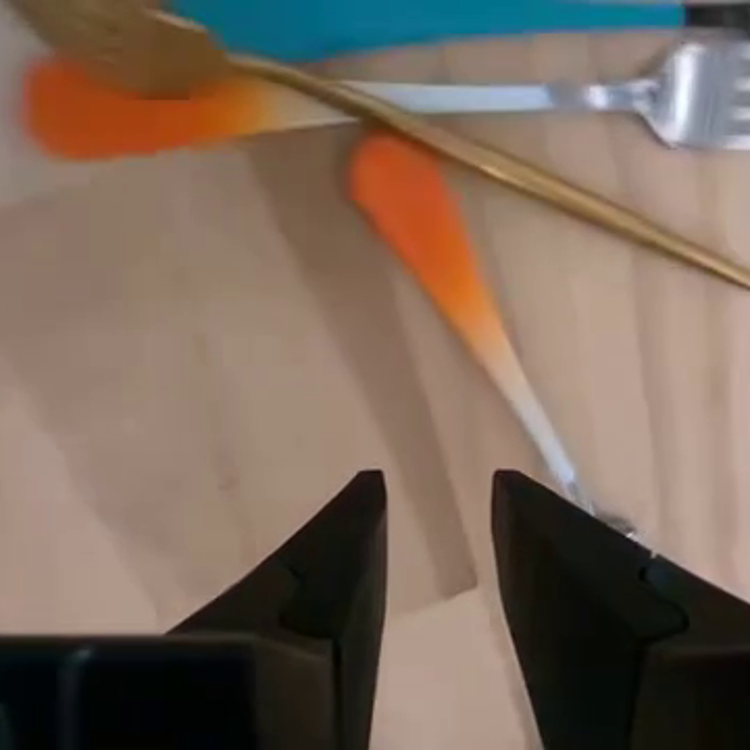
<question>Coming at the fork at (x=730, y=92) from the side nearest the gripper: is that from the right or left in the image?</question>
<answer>Left</answer>
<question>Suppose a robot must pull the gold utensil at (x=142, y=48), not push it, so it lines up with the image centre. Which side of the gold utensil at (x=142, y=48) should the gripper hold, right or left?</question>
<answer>Right</answer>
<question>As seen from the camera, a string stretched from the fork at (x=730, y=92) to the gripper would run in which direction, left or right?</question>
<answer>Left</answer>
